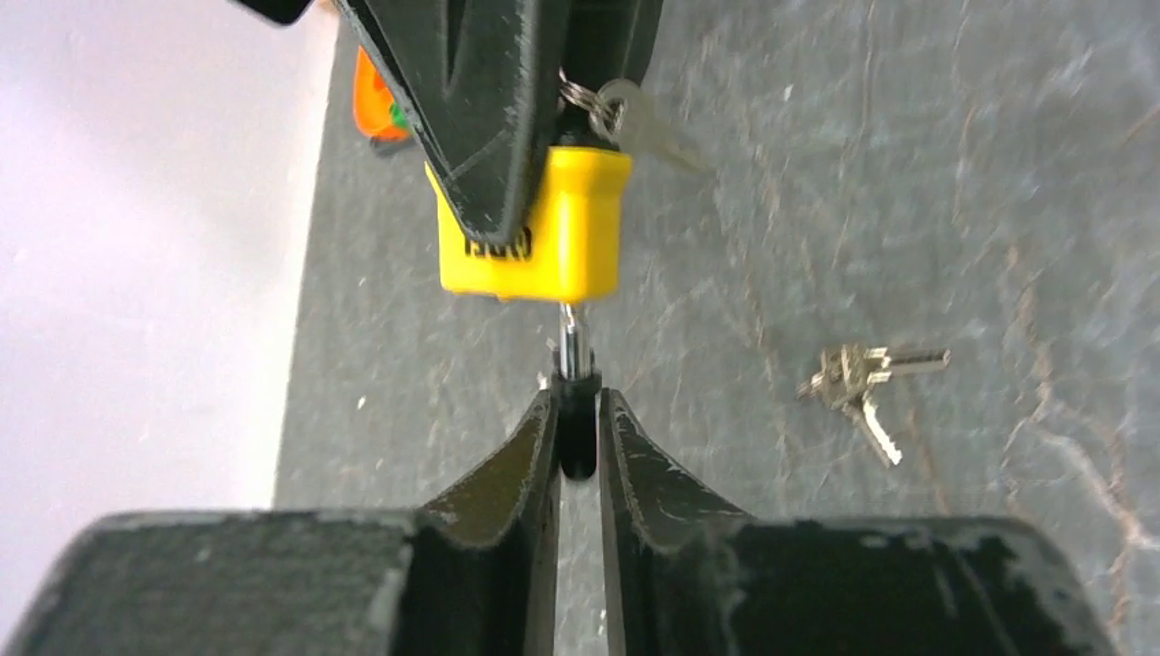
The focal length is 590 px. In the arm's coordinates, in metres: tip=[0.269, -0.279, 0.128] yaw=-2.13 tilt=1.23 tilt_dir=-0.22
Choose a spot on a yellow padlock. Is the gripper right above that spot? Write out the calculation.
Yellow padlock: pixel (557, 267)
Going straight down, the gripper lands at: (781, 419)
Offset right in the image ~ 0.013 m, after correcting for the viewing angle (in raw pixels, the point is left of the landing spot)
Offset up in the image ~ 0.028 m
Image right, in the arm's axes = (cos(yaw), sin(yaw)) = (cos(-2.13), sin(-2.13)) = (-0.531, -0.848)
Image up, in the arm's axes = (-sin(yaw), cos(yaw)) = (0.848, -0.531)
Move = offset right * image right + offset up * image up = 0.013 * (-0.531, -0.848) + 0.028 * (0.848, -0.531) = (0.017, -0.026) m
Target = tip + move = (0.269, -0.279) + (0.017, -0.026) = (0.286, -0.305) m
Distance to move = sqrt(0.017**2 + (-0.026)**2) = 0.031 m
Lined up (within 0.02 m)? 0.031 >= 0.02, so no
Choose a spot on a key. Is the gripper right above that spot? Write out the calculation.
Key: pixel (634, 130)
Going straight down, the gripper lands at: (781, 419)
Offset right in the image ~ 0.016 m, after correcting for the viewing angle (in raw pixels, the point is left of the landing spot)
Offset up in the image ~ 0.070 m
Image right, in the arm's axes = (cos(yaw), sin(yaw)) = (cos(-2.13), sin(-2.13)) = (-0.531, -0.848)
Image up, in the arm's axes = (-sin(yaw), cos(yaw)) = (0.848, -0.531)
Move = offset right * image right + offset up * image up = 0.016 * (-0.531, -0.848) + 0.070 * (0.848, -0.531) = (0.051, -0.051) m
Target = tip + move = (0.269, -0.279) + (0.051, -0.051) = (0.320, -0.330) m
Distance to move = sqrt(0.051**2 + (-0.051)**2) = 0.072 m
Lined up (within 0.02 m)? 0.072 >= 0.02, so no
